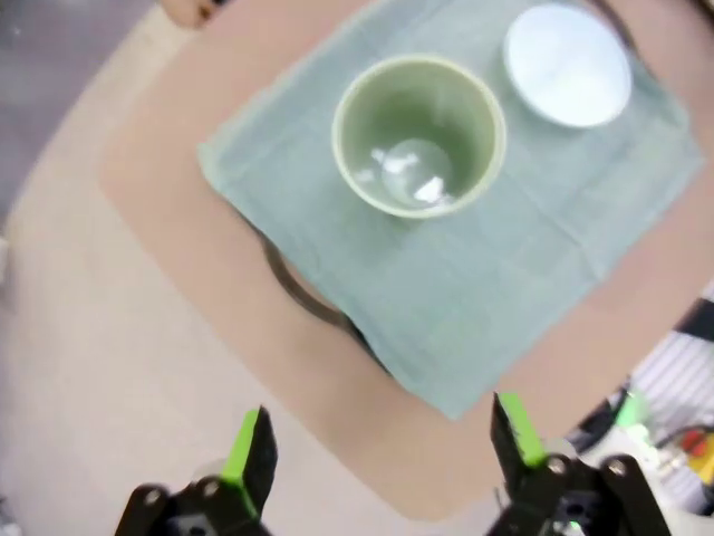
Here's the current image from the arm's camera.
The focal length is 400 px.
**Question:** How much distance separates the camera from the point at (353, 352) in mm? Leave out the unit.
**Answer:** 383

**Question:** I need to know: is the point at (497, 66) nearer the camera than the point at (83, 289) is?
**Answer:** yes

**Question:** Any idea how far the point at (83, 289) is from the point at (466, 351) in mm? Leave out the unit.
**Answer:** 1558

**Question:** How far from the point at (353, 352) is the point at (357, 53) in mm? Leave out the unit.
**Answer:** 282

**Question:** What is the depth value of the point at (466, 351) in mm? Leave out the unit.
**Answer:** 359

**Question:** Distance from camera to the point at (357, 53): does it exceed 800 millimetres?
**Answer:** no

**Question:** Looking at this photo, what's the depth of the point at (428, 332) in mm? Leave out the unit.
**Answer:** 361

